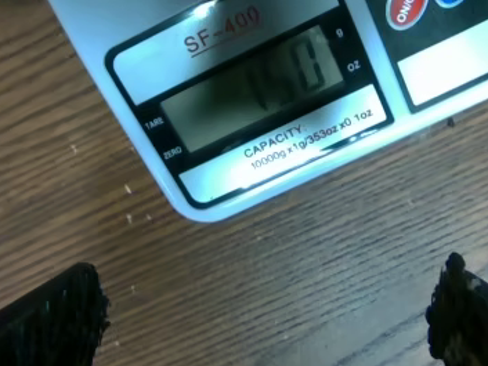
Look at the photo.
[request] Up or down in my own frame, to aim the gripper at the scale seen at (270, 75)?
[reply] Up.
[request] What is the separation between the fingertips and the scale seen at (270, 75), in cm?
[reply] 6.1 centimeters.
